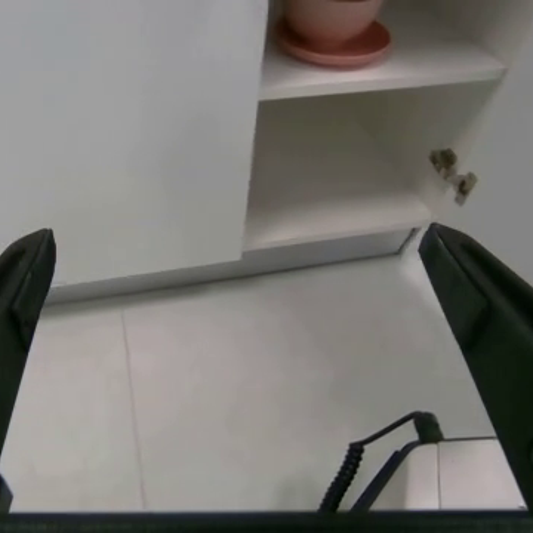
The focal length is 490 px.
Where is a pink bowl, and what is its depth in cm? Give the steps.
Position in the image: (329, 21)
Edge pixels: (289, 25), (369, 25)
Size in pixels = 369 - 289 = 80 px
Actual size ≈ 11.0 cm
Depth = focal length * actual size / size in pixels = 490 * 11.0 / 80 = 67.4 cm
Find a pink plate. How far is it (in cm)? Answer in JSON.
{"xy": [364, 49], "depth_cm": 68.2}
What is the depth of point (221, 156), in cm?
68.2
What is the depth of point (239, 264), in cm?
92.1
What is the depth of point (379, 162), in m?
0.99
